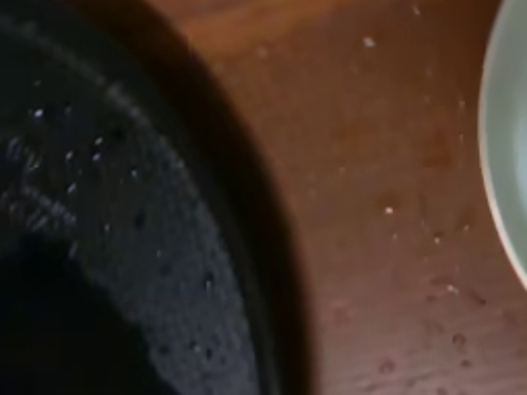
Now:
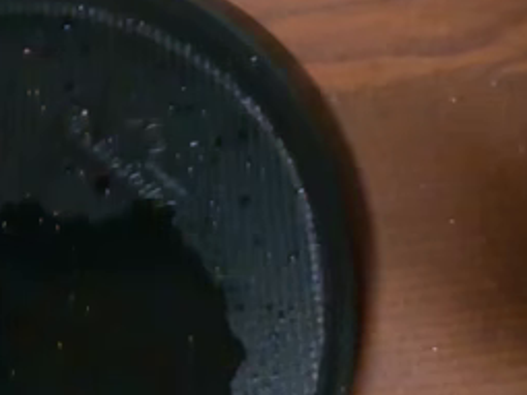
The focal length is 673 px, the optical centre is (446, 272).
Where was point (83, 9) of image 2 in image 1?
out of view
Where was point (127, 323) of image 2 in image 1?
[51, 378]
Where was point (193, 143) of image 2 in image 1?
[68, 155]
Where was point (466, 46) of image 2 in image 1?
out of view
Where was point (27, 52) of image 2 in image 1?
out of view
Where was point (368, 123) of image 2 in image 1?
[267, 93]
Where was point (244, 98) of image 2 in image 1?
[111, 87]
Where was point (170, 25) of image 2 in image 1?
out of view
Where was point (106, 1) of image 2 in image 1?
out of view
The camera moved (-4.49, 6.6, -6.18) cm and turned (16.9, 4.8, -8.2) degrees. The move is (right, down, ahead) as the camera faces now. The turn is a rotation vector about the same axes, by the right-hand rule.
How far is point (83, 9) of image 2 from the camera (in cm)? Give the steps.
Same point in image 1: out of view, so can't triangulate
Estimated depth: about 32.1 cm
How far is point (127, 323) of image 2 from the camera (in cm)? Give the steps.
Same point in image 1: (51, 378)
Lens distortion: small
With the camera's turn undone = (51, 378) rotated by (-16.9, -4.8, 8.2) degrees = (-97, 537)
Shift in x = -97 - 127 = -224 px
Pixels from centre = -97 - 446 = -543 px
Depth = (focal length * move right - pixels from centre * move ahead) / shift = (673 * (-4.49) - (-543) * (-6.18)) / (-224) = (-3021.77 - 3355.74) / (-224) = -6377.51 / (-224) = 28.5 cm
